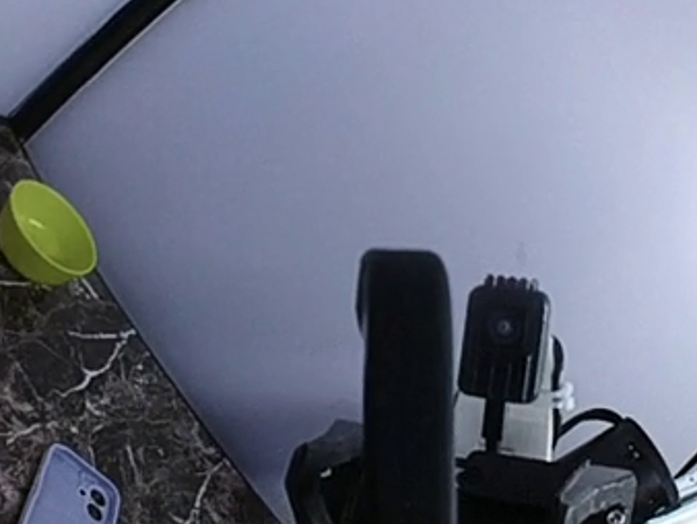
[INFO] the spot at pixel (38,3) depth (from camera): 67.5 centimetres
[INFO] Euclidean the spot at pixel (427,366)–the spot at pixel (15,378): 55.3 centimetres
[INFO] measured depth of the spot at pixel (279,31): 79.0 centimetres
[INFO] measured depth of the spot at pixel (15,378): 55.2 centimetres
